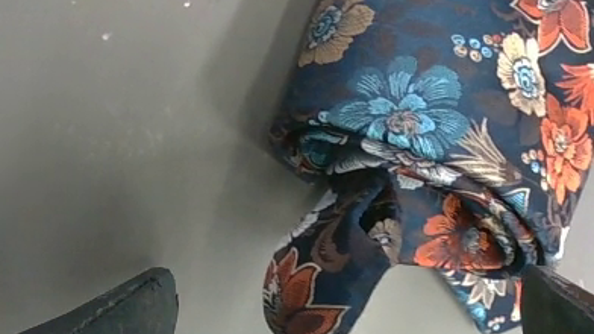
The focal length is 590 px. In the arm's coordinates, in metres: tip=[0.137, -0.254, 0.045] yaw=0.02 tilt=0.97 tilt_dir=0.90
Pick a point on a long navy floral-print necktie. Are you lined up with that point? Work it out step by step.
Long navy floral-print necktie: pixel (456, 76)
Going straight down, the gripper lands at: (258, 253)
Gap right in the image ≈ 0.022 m
Gap up in the image ≈ 0.050 m
Image right, in the arm's axes = (cos(yaw), sin(yaw)) = (cos(0.02), sin(0.02)) = (1.000, 0.020)
Image up, in the arm's axes = (-sin(yaw), cos(yaw)) = (-0.020, 1.000)
Move = gap right * image right + gap up * image up = 0.022 * (1.000, 0.020) + 0.050 * (-0.020, 1.000) = (0.021, 0.050) m
Goal = tip + move = (0.137, -0.254) + (0.021, 0.050) = (0.158, -0.204) m
Length of the move = sqrt(0.021^2 + 0.050^2) = 0.054 m
Lined up (within 0.02 m)? 0.054 >= 0.02, so no
